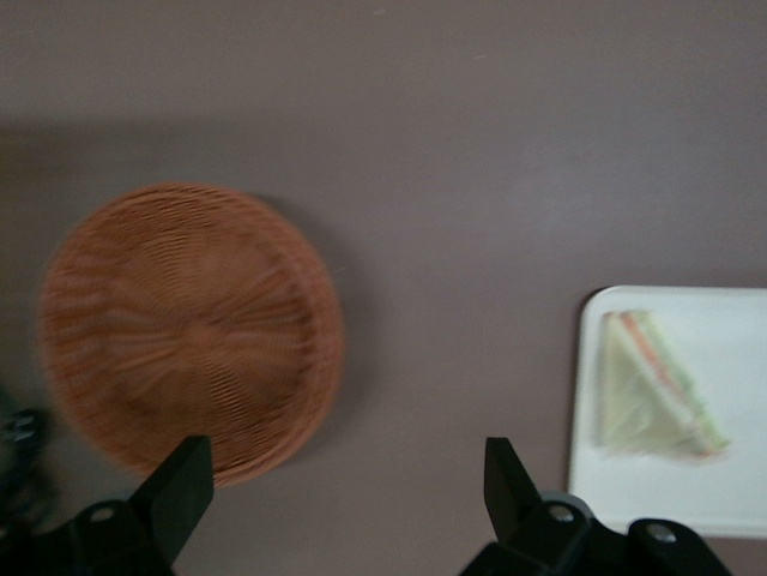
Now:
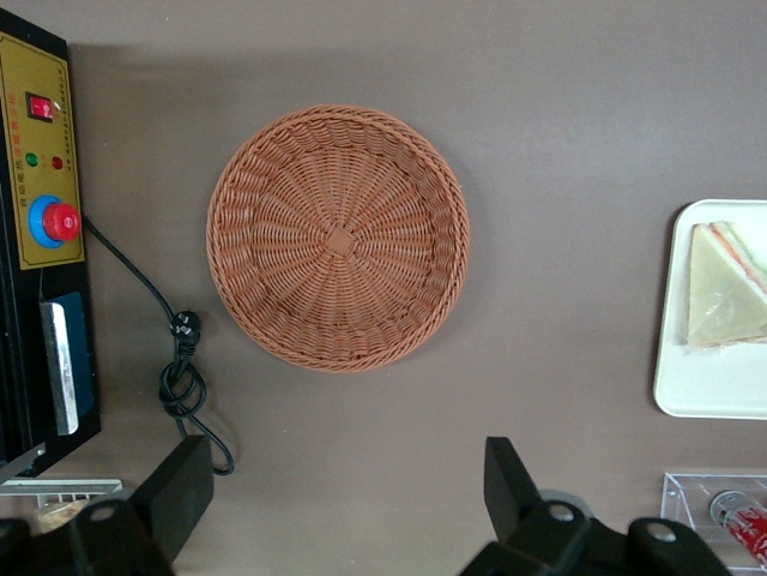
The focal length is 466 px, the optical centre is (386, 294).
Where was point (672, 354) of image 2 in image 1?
[589, 458]
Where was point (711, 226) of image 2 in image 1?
[624, 315]
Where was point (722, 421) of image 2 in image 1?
hidden
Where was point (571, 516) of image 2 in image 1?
on the gripper
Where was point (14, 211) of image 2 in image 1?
out of view
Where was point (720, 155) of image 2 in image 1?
[630, 236]
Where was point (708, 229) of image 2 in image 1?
[621, 319]
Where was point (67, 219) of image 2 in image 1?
out of view
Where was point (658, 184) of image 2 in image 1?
[564, 267]
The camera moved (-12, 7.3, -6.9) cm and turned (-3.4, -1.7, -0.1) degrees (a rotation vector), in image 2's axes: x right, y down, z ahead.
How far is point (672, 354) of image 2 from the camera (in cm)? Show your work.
Match in image 1: (589, 458)
Lens distortion: small
Corrected for the turn = (589, 458) rotated by (3.4, 1.7, 0.1) degrees = (601, 430)
Parallax in y = 430 - 354 = 76 px
Pixels from centre = 430 - 294 = 136 px
Depth = (focal length · move down - pixels from centre · move ahead) / parallax = (466 · 7.3 - 136 · (-6.9)) / 76 = (3401.8 - (-938.4)) / 76 = 4340.2 / 76 = 57.1 cm
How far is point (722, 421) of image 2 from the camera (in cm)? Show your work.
Match in image 1: hidden, so can't triangulate
Depth by eye ≈ 57.8 cm
